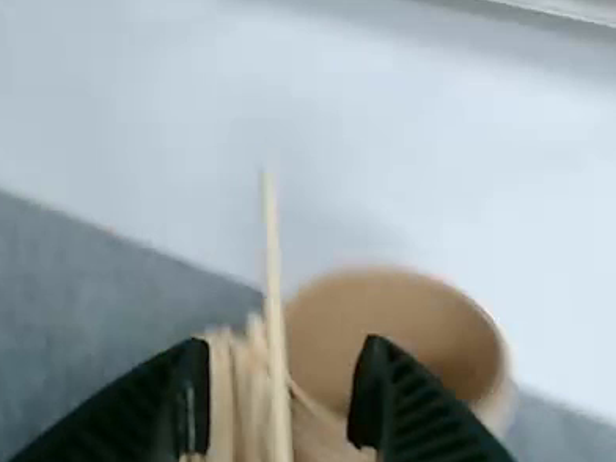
what depth is the spot at <481, 291> at
a: 262.1 cm
b: 42.5 cm
c: 143.0 cm
d: 78.0 cm
b
what depth is the spot at <602, 65> at
a: 15.8 cm
b: 7.5 cm
c: 33.1 cm
d: 69.6 cm
c
what depth is the white wall at <54, 51> at
a: 78.3 cm
b: 222.6 cm
c: 132.0 cm
d: 46.4 cm
d
what depth is the spot at <201, 126> at
a: 44.6 cm
b: 26.8 cm
a
what depth is the spot at <296, 223> at
a: 29.4 cm
b: 70.9 cm
c: 45.7 cm
c
